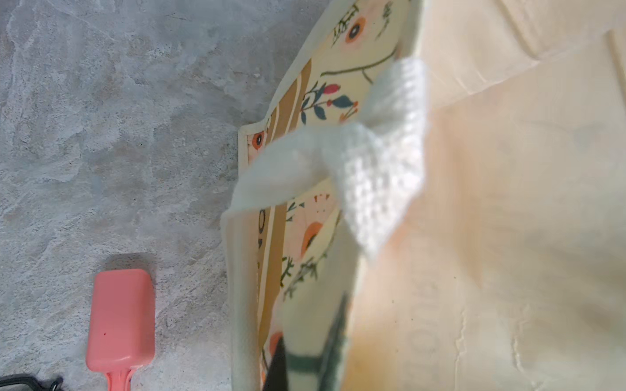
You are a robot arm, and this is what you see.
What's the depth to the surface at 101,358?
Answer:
234 mm
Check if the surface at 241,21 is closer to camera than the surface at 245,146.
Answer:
No
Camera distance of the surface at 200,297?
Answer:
295 mm
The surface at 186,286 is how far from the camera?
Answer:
293 mm
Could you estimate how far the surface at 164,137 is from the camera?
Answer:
322 mm
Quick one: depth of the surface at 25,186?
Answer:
268 mm
